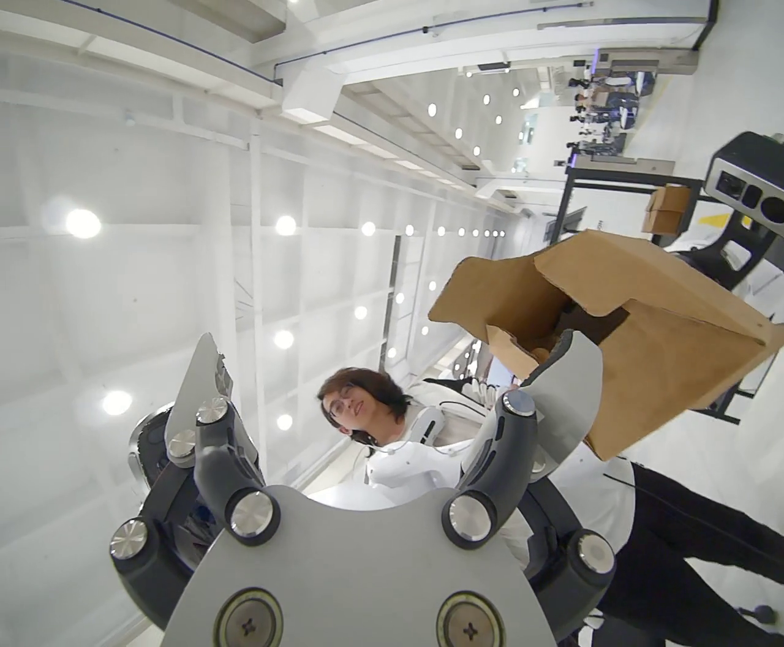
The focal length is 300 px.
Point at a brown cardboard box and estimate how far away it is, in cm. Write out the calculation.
Pixel: (668, 203)
Edge pixels: (661, 233), (671, 185)
Span in pixels = √((671 - 661)² + (233 - 185)²) = 49 px
Actual span ≈ 17.0 cm
Depth = focal length × actual span / span in pixels = 300 × 17.0 / 49 = 104.1 cm
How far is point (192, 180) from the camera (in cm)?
391.5
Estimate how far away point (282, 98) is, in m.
3.779
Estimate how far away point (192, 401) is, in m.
0.099
